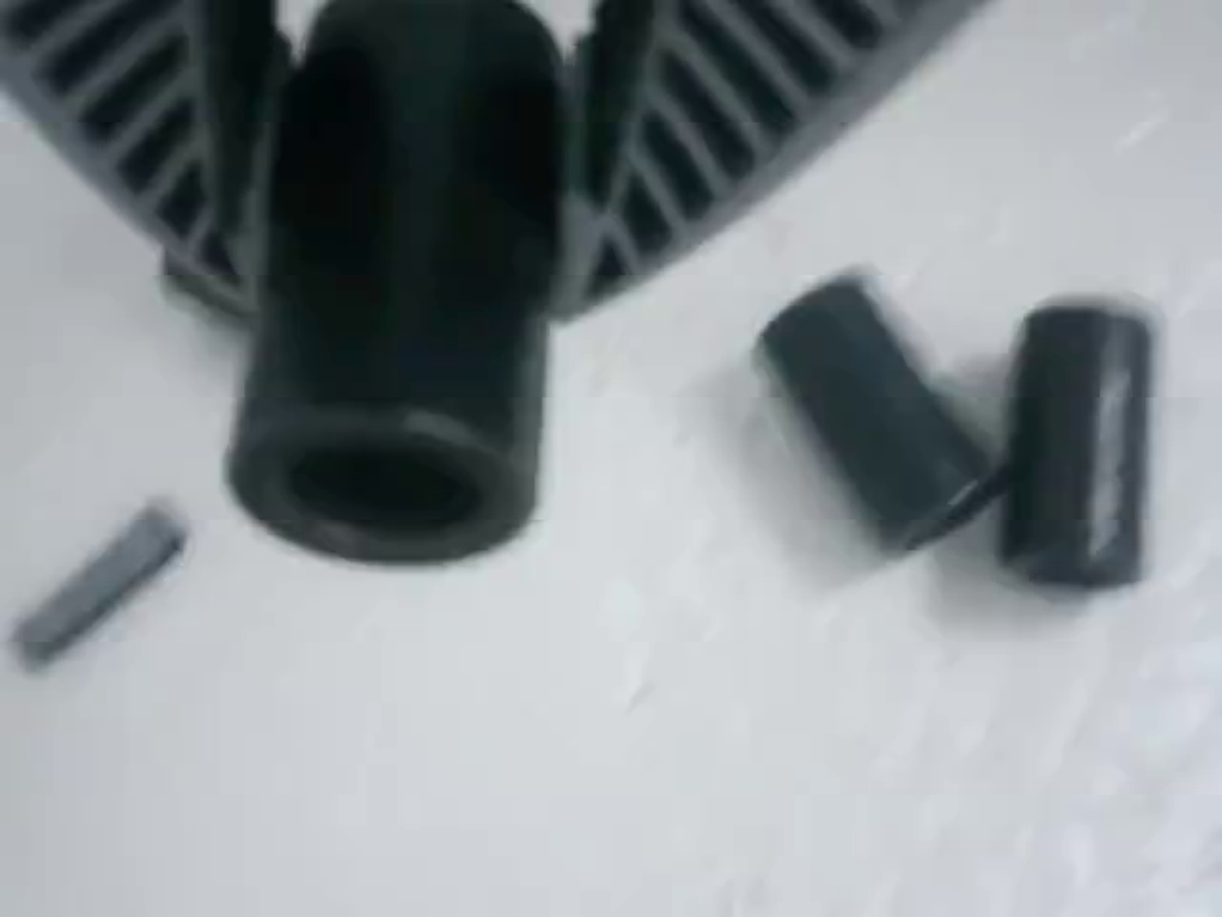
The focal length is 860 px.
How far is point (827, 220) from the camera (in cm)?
21.8
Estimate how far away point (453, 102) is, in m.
0.072
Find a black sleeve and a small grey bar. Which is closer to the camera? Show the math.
Black sleeve: pixel (392, 411), depth ~ 6.2 cm
Small grey bar: pixel (98, 583), depth ~ 21.9 cm
Depths: 6.2 < 21.9
Answer: black sleeve
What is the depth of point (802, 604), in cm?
24.7
